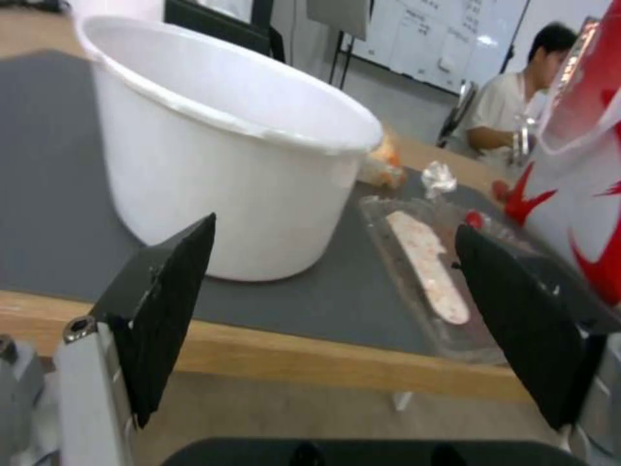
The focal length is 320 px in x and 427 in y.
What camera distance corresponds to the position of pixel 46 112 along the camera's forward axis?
0.320 meters

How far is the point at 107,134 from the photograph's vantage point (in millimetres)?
193

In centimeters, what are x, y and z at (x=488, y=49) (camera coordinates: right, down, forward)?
(166.5, -127.2, 290.2)

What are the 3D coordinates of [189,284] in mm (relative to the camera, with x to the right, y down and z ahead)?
(-40, 13, 104)

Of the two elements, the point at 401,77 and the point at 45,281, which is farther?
the point at 401,77

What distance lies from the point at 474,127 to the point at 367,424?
1.526 metres

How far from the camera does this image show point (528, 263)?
92mm

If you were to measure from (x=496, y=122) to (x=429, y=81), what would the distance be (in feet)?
3.633

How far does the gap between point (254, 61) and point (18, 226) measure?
0.782 feet

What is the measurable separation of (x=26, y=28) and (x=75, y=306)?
1.763 feet

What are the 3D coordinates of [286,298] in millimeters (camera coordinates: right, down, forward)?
(-17, 37, 231)

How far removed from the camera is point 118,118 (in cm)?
17.8

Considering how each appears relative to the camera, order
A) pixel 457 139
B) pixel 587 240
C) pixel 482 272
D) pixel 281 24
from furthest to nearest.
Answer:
pixel 281 24 → pixel 457 139 → pixel 587 240 → pixel 482 272

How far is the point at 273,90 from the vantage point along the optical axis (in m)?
0.347

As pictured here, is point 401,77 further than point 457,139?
Yes

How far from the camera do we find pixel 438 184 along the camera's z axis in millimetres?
509

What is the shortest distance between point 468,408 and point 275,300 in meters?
1.427

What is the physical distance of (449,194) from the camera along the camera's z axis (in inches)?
22.64

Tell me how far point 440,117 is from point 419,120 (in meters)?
0.223

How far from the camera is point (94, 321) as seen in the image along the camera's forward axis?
0.075 m

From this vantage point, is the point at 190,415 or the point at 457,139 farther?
the point at 457,139

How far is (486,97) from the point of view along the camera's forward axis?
1936 mm

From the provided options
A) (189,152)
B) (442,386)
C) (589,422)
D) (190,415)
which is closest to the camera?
(589,422)
